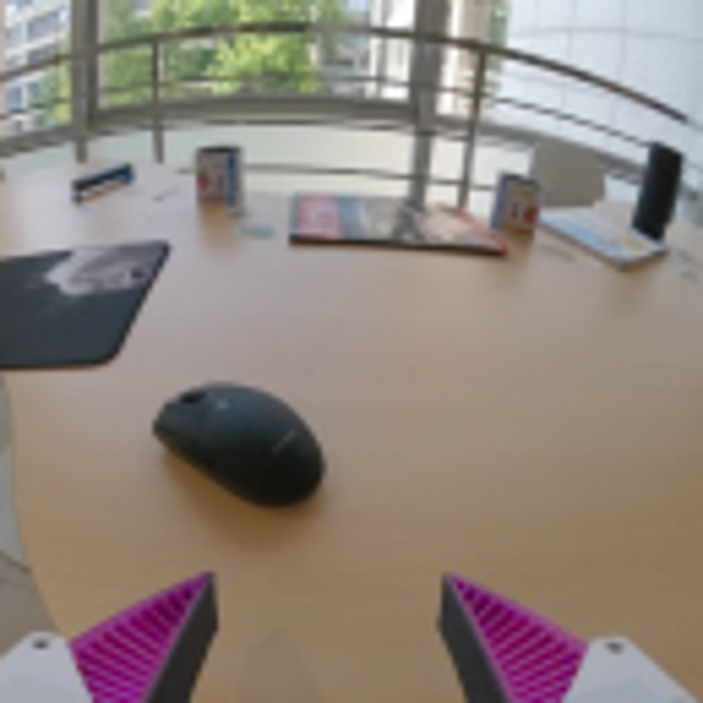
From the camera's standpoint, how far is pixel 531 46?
1.60 meters

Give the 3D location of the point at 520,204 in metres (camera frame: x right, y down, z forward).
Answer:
(0.241, -0.215, 0.632)

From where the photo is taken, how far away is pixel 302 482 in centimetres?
24.7

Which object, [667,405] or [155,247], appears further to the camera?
[155,247]

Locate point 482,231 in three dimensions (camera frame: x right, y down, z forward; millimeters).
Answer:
(183, -171, 638)

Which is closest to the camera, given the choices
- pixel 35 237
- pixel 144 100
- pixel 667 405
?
pixel 667 405

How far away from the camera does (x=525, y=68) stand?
5.343 ft

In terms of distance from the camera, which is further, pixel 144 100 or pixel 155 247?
pixel 144 100

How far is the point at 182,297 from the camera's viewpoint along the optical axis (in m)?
0.43

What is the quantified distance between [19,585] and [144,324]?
952mm

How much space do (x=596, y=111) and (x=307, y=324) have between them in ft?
6.67

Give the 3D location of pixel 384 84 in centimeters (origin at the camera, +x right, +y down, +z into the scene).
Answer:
(14.6, -111.4, 175.1)

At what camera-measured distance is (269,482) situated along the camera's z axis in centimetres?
24.1

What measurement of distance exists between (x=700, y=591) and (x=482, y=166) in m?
1.96

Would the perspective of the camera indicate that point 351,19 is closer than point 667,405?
No

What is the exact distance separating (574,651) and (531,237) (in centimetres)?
65.5

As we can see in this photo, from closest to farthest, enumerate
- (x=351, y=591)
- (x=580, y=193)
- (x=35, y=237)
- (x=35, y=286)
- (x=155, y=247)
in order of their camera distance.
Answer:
(x=351, y=591) → (x=35, y=286) → (x=155, y=247) → (x=35, y=237) → (x=580, y=193)

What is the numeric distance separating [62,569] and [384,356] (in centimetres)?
27.3

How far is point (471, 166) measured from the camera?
1846mm

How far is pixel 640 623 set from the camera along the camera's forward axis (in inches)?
7.63

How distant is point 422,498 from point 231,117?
1937 mm

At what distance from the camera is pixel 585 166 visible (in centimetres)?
149.1

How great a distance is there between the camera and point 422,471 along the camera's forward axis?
280 millimetres
